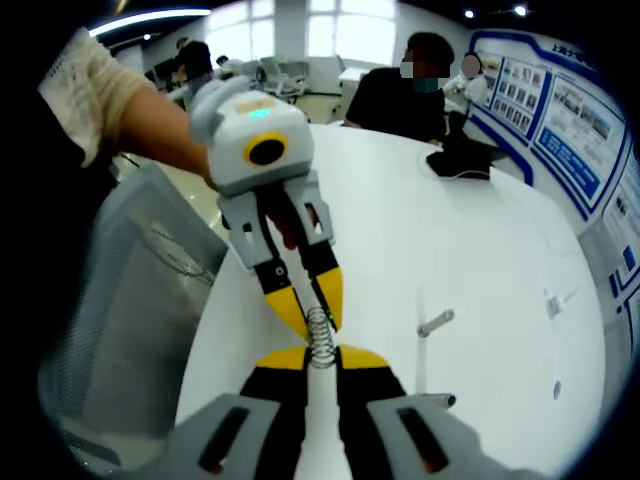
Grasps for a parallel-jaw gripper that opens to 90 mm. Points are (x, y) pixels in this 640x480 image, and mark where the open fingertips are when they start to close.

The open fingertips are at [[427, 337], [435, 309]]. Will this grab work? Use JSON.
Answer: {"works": true}

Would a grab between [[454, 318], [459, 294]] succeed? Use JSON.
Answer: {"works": false, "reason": "misses"}

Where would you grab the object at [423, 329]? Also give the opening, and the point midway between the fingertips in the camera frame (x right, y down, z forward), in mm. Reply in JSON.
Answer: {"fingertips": [[431, 338], [439, 311]], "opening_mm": 34, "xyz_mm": [119, 82, 189]}

